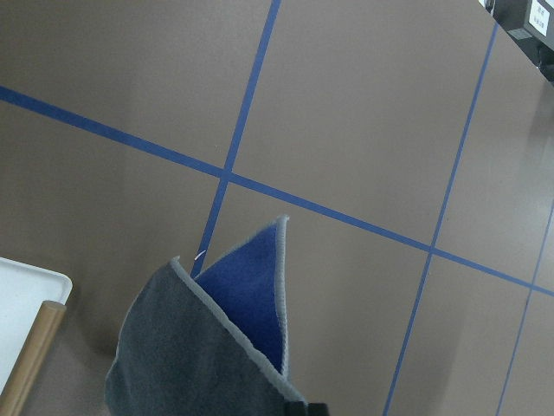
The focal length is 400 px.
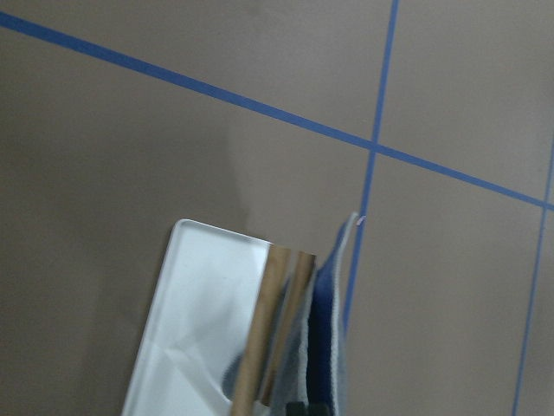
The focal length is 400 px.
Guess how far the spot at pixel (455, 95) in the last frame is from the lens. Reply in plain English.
Roughly 54.5 centimeters from the viewpoint.
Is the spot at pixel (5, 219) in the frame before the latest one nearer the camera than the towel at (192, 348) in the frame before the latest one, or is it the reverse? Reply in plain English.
The towel at (192, 348) in the frame before the latest one is closest.
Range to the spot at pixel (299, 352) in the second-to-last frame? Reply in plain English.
The depth is 52.2 centimeters.
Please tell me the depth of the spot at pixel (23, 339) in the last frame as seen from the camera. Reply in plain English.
Close to 31.4 centimeters.
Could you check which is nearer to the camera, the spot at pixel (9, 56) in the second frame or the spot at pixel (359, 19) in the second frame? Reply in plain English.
Should be the spot at pixel (9, 56) in the second frame.
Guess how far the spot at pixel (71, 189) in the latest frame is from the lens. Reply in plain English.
Depth: 32.4 centimeters.
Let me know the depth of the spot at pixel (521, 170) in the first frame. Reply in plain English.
I'd say 79.2 centimeters.
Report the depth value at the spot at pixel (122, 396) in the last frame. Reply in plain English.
I'd estimate 35.3 centimeters.
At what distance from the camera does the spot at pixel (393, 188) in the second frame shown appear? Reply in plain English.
The depth is 49.9 centimeters.
